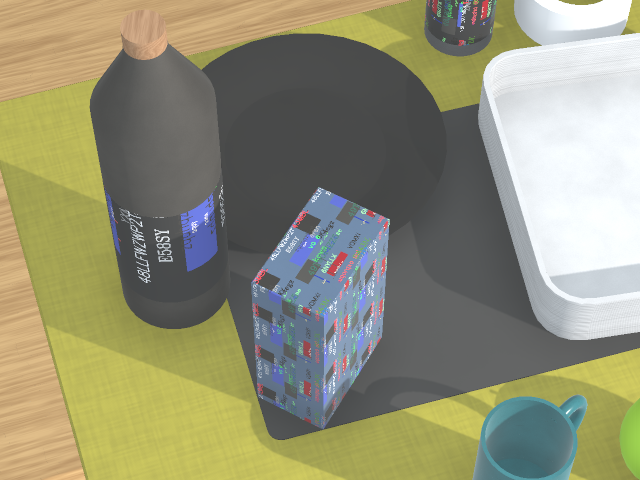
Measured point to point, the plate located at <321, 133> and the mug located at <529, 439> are 0.35 metres apart.
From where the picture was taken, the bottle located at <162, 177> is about 1.13 metres away.
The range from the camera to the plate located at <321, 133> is 1.41 metres.
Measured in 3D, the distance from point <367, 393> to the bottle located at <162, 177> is 0.26 metres.
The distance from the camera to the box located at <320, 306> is 1.12 metres.
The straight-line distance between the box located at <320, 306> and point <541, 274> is 0.23 metres.
